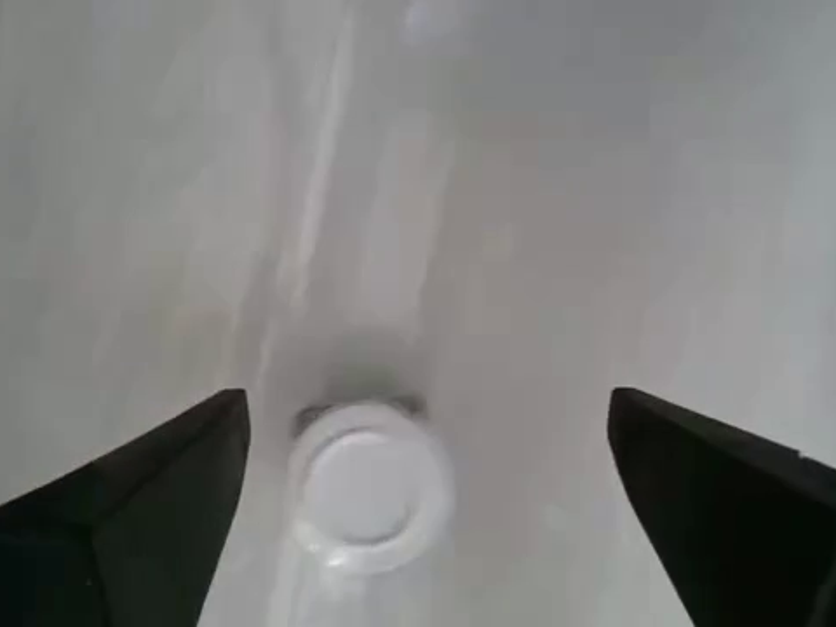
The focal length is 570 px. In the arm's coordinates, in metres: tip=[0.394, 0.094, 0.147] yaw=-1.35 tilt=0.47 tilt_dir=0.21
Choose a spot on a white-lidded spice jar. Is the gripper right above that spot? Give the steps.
White-lidded spice jar: pixel (370, 485)
Going straight down, the gripper lands at: (400, 391)
Gap right in the image: about -0.012 m
Gap up in the image: about -0.023 m
Image right, in the arm's axes = (cos(yaw), sin(yaw)) = (cos(-1.35), sin(-1.35)) = (0.219, -0.976)
Image up, in the arm's axes = (-sin(yaw), cos(yaw)) = (0.976, 0.219)
Move = gap right * image right + gap up * image up = -0.012 * (0.219, -0.976) + (-0.023) * (0.976, 0.219) = (-0.025, 0.007) m
New position = tip + move = (0.394, 0.094) + (-0.025, 0.007) = (0.369, 0.101) m
Length of the move = sqrt((-0.025)^2 + 0.007^2) = 0.026 m
Lined up (within 0.02 m)? 0.026 >= 0.02, so no
